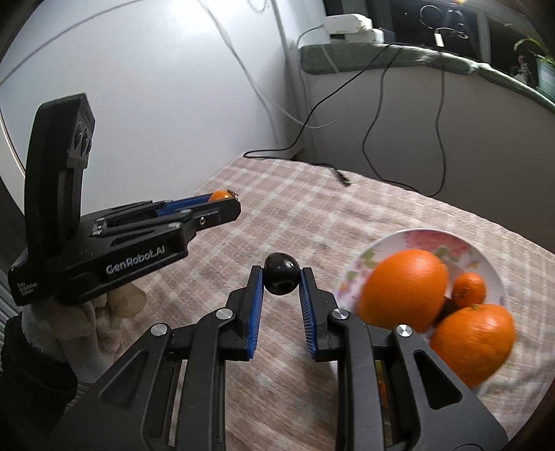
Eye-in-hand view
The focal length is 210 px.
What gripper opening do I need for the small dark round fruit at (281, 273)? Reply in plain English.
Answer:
Roughly 2.0 cm.
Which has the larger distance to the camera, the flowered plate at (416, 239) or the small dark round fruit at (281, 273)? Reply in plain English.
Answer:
It's the flowered plate.
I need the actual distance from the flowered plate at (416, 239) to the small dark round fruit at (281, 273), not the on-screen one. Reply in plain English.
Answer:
About 14.6 cm apart.
